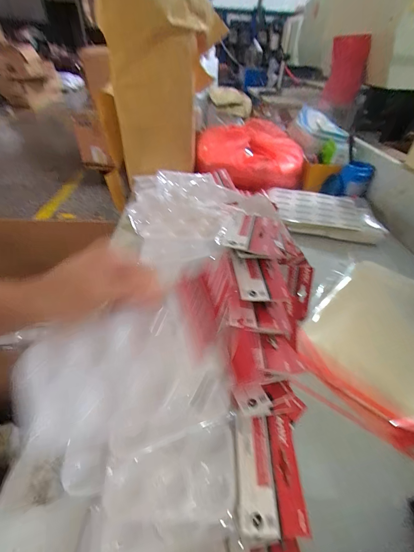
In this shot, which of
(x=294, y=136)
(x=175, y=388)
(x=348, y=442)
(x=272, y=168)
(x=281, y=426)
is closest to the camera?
(x=175, y=388)

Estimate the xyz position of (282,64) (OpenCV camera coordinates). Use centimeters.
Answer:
(60.4, -168.5, 201.1)

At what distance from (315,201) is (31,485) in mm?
824

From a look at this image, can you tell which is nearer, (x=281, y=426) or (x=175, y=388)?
(x=175, y=388)

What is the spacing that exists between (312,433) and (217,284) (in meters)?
0.269

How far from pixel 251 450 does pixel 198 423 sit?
0.218 ft

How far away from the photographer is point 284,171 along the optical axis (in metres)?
0.802

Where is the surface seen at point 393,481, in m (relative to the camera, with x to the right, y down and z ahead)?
(0.213, 0.236, 0.288)

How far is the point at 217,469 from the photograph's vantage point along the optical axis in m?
0.247

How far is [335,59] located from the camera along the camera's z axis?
1766 millimetres

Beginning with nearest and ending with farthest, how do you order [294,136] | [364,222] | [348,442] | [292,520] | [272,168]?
[292,520] < [348,442] < [364,222] < [272,168] < [294,136]

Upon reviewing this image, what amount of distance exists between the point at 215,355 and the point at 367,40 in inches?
89.81

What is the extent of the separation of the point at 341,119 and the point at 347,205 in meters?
0.773

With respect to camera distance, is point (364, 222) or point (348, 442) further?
point (364, 222)

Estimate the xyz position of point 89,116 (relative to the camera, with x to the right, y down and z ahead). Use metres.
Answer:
(-0.867, -1.180, 1.862)

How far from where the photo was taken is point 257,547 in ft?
0.763

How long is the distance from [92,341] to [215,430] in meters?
0.159

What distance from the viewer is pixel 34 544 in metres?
0.248

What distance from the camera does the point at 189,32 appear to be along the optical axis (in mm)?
553

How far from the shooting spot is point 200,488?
238 mm

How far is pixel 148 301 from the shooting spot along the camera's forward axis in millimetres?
206

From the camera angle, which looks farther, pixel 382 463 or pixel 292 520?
pixel 382 463

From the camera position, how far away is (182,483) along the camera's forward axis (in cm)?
24.1
